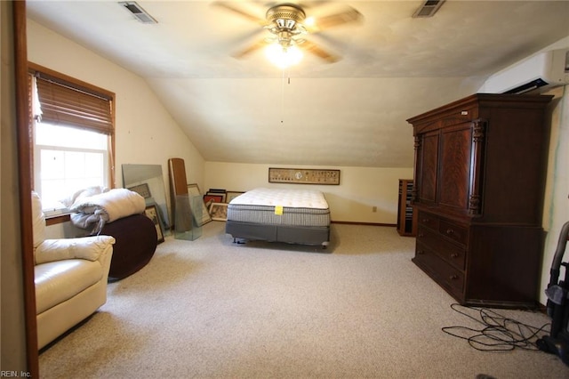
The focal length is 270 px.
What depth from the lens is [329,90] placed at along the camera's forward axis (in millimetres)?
3752

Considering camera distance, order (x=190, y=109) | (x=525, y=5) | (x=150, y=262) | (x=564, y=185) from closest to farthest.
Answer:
(x=525, y=5), (x=564, y=185), (x=150, y=262), (x=190, y=109)

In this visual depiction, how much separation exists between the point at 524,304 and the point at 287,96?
356 cm

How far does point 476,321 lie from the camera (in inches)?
83.6

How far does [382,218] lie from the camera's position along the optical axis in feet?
17.6

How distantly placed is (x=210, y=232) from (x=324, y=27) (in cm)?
350

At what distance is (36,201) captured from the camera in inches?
80.1

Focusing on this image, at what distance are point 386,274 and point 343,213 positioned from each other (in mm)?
2547

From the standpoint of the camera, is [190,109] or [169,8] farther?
[190,109]

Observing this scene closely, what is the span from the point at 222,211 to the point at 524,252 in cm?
468

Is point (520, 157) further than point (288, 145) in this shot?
No

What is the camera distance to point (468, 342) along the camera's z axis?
186 cm

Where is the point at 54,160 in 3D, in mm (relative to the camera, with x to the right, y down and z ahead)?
(-2331, -293, 2689)

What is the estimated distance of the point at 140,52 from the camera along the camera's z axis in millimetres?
2891

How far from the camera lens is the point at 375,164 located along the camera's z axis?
528cm

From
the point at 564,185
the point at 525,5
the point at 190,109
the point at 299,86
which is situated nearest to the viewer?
the point at 525,5

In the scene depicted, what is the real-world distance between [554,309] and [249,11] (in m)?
2.96

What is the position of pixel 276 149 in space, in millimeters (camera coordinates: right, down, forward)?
(-149, -798, 5230)

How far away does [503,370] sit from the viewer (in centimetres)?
161

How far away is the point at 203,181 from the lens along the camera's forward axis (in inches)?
235

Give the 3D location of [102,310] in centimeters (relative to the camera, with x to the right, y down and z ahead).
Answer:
(-145, 97, 212)

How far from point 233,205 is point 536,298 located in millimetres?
3374

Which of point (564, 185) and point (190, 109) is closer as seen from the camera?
point (564, 185)
